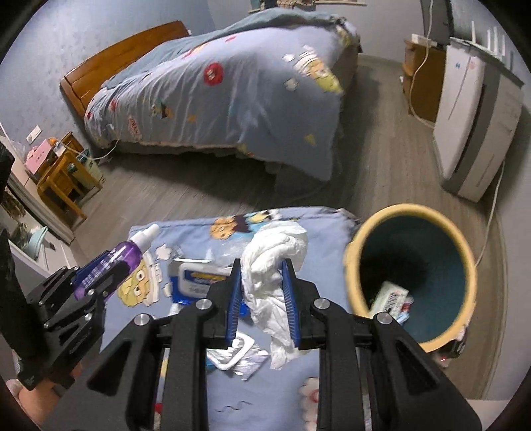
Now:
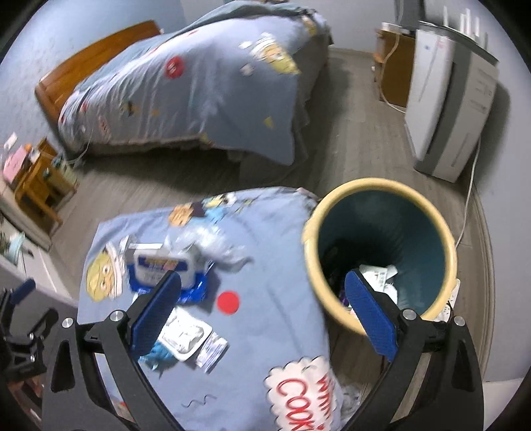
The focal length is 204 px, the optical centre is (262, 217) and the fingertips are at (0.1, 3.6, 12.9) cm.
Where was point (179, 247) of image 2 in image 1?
[225, 262]
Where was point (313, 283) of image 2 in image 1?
[352, 303]
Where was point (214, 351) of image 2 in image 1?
[255, 362]
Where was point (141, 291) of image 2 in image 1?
[182, 303]
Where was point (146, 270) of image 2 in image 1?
[191, 283]
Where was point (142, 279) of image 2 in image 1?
[186, 291]
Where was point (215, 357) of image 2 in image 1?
[255, 367]
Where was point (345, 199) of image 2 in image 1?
[384, 223]
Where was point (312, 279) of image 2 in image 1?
[351, 299]
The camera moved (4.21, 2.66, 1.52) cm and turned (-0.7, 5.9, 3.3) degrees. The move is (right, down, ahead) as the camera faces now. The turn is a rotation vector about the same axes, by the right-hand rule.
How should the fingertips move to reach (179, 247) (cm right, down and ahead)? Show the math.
Match in image 1: (225, 262)
Lens distortion: too large to triangulate
Depth by eye ~ 29.4 cm
Right of the camera ~ -12.9 cm
Down from the camera ~ 4.7 cm
Offset = (right, down, depth) - fingertips = (-12.9, 4.7, 29.4) - (0.1, 3.6, 12.9) = (-13.0, 1.1, 16.5) cm
Between the fingers? no
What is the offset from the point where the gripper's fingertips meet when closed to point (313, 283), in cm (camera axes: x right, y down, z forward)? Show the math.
Match in image 1: (352, 303)
Lens distortion: too large to triangulate
Depth by eye ~ 24.4 cm
Right of the camera ~ 6.4 cm
Down from the camera ~ 8.4 cm
Offset = (right, down, depth) - fingertips = (6.4, 8.4, 24.4) - (0.1, 3.6, 12.9) = (6.3, 4.8, 11.5) cm
Between the fingers? no
